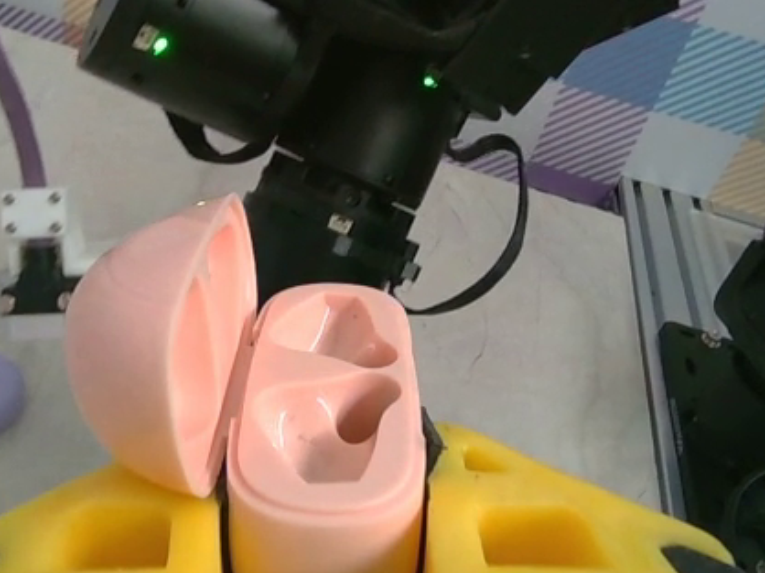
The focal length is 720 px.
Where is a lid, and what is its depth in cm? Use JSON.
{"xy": [158, 345], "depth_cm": 6.3}
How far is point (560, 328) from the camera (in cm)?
52.2
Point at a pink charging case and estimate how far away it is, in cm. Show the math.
Location: (323, 454)
Opposite edges: (134, 235), (416, 572)
Size in pixels = √((416 - 134)² + (572 - 235)²) = 439 px
Actual size ≈ 4.3 cm
Depth = focal length × actual size / size in pixels = 720 × 4.3 / 439 = 7.1 cm
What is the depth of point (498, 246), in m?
0.588
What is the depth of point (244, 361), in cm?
8.7
